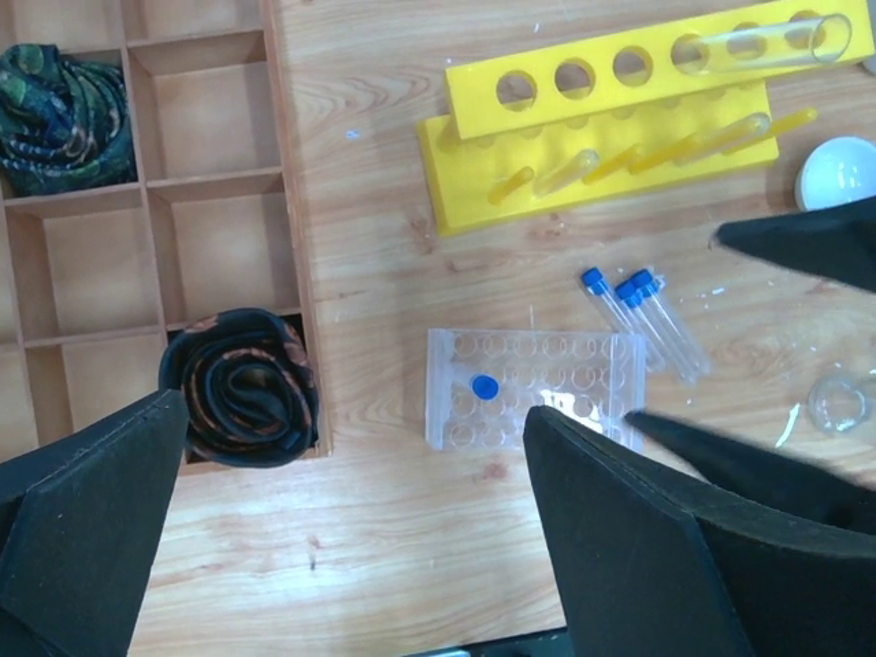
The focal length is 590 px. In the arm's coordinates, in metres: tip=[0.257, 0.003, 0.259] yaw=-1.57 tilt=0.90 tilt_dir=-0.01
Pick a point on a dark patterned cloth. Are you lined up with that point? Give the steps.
Dark patterned cloth: at (234, 362)
Going straight down, the gripper lands at: (349, 371)
Offset right in the picture ≈ -0.064 m
Offset up in the picture ≈ 0.007 m
Picture right, in the arm's axes = (cos(yaw), sin(yaw)) = (cos(-1.57), sin(-1.57)) = (0.001, -1.000)
Picture up, in the arm's axes = (-sin(yaw), cos(yaw)) = (1.000, 0.001)
Move = offset right · picture right + offset up · picture up = -0.064 · (0.001, -1.000) + 0.007 · (1.000, 0.001) = (0.007, 0.064) m
Goal = tip + move = (0.257, 0.003) + (0.007, 0.064) = (0.264, 0.067) m
Length of the move = √(0.007² + 0.064²) = 0.064 m
Lined up (within 0.02 m)? 0.064 ≥ 0.02, so no
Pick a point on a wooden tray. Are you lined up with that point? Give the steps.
Wooden tray: at (32, 293)
Going straight down, the gripper lands at: (349, 371)
Offset right in the picture ≈ -0.196 m
Offset up in the picture ≈ 0.046 m
Picture right, in the arm's axes = (cos(yaw), sin(yaw)) = (cos(-1.57), sin(-1.57)) = (0.001, -1.000)
Picture up, in the arm's axes = (-sin(yaw), cos(yaw)) = (1.000, 0.001)
Move = offset right · picture right + offset up · picture up = -0.196 · (0.001, -1.000) + 0.046 · (1.000, 0.001) = (0.046, 0.196) m
Goal = tip + move = (0.257, 0.003) + (0.046, 0.196) = (0.303, 0.199) m
Length of the move = √(0.046² + 0.196²) = 0.201 m
Lined up (within 0.02 m)? 0.201 ≥ 0.02, so no
